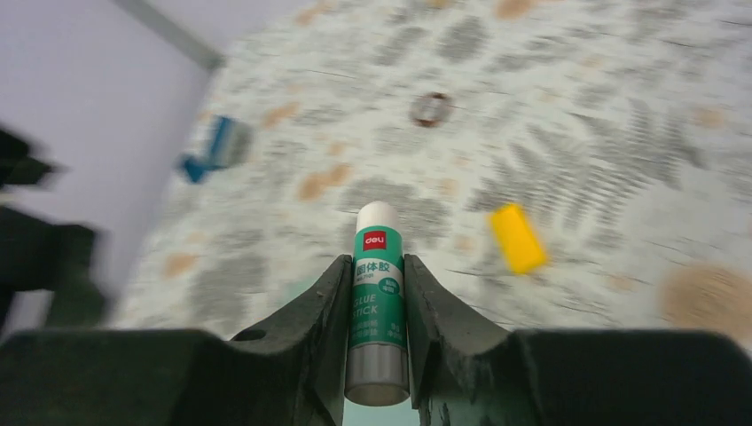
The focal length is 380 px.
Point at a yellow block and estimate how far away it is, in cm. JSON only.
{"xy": [523, 252], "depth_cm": 26.7}
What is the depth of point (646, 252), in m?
0.236
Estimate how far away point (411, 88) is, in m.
0.418
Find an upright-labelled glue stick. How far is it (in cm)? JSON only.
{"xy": [377, 388], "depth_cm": 10.8}
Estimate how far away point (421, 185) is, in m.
0.358
